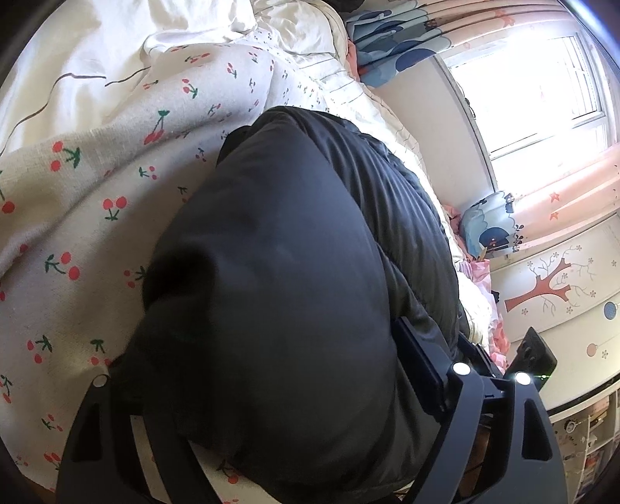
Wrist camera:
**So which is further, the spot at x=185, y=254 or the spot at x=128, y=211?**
the spot at x=128, y=211

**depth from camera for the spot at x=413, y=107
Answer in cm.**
79.8cm

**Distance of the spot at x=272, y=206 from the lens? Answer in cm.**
8.2cm

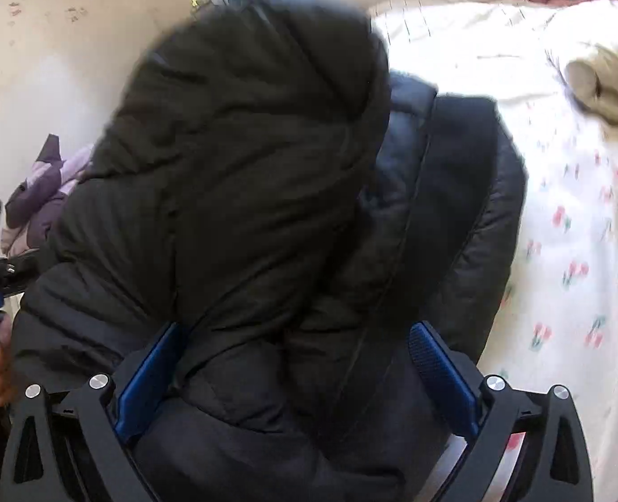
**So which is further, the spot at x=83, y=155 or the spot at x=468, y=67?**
the spot at x=83, y=155

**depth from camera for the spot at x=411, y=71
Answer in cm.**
33.8cm

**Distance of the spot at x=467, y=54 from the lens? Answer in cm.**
28.2cm

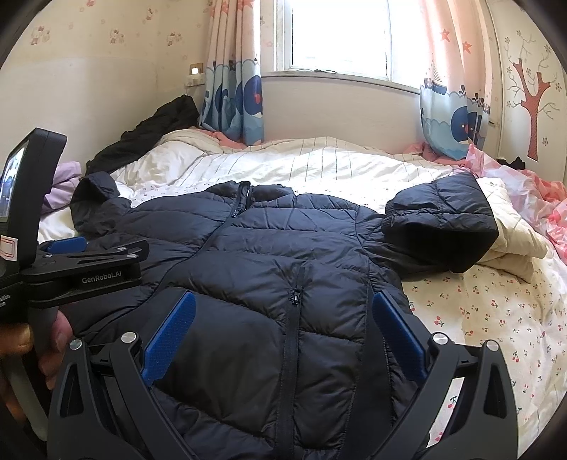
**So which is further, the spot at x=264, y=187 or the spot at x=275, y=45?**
the spot at x=275, y=45

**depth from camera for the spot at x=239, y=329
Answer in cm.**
15.3cm

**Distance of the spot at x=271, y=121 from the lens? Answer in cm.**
94.9cm

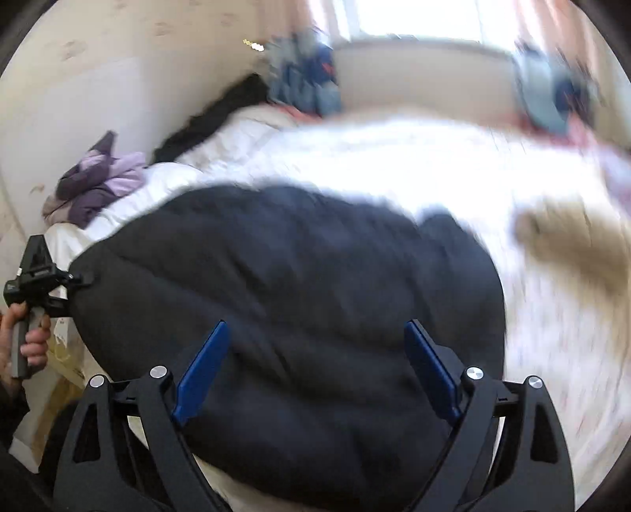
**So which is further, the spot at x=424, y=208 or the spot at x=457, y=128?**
the spot at x=457, y=128

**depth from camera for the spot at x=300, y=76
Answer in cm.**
80.5cm

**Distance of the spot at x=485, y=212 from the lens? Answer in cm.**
33.7cm

